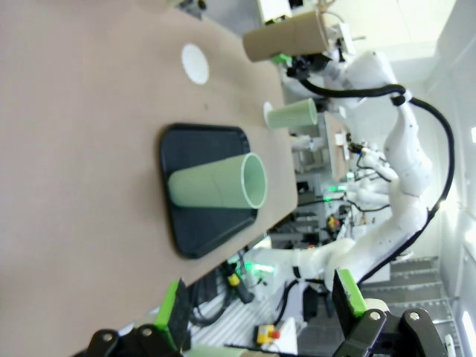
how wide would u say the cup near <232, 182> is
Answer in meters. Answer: Somewhere near 0.071 m.
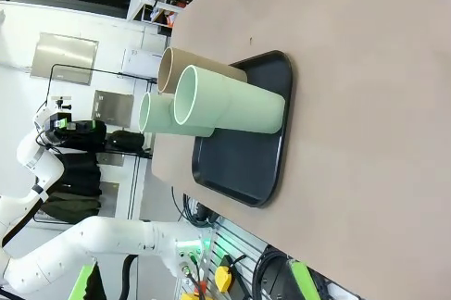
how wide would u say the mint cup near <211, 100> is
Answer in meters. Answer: Somewhere near 0.071 m.
